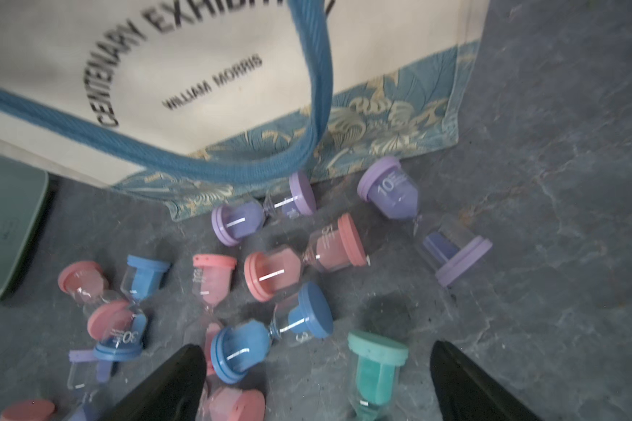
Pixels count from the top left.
If the hand keeps moving straight where it points, how far until the fingertips are level with the teal hourglass near (x=376, y=370)?

Around 4.3 cm.

If the hand keeps moving straight where it points, how far until the fingertips are level with the canvas bag near (x=71, y=45)?

Around 8.7 cm.

If the hand keeps moving straight where it points, how far until the fingertips are level with the blue hourglass near (x=270, y=335)?

Around 8.3 cm.

quick check: the canvas bag near (x=71, y=45) left or right of the tool tip

Left.

Please report the left/right offset of the blue hourglass near (x=270, y=335) from the gripper.

Left: 4.2 cm.

What is the lateral distance, with direction, from the gripper tips to the teal hourglass near (x=376, y=370)?

Right: 3.9 cm.

